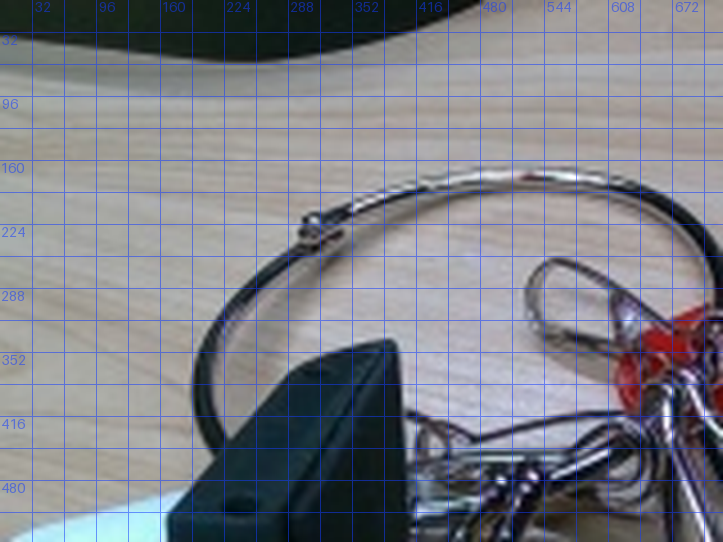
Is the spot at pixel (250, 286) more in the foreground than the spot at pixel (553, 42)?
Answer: Yes.
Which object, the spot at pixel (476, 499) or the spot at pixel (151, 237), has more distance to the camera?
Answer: spot at pixel (151, 237)
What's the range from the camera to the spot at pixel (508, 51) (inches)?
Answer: 9.0
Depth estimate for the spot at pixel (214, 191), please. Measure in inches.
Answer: 8.8
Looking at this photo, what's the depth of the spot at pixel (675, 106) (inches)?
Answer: 7.7
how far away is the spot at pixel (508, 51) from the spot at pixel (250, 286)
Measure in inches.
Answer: 3.4
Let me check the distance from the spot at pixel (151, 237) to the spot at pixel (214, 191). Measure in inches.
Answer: 0.6
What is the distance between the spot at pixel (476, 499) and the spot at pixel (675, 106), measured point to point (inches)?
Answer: 4.2
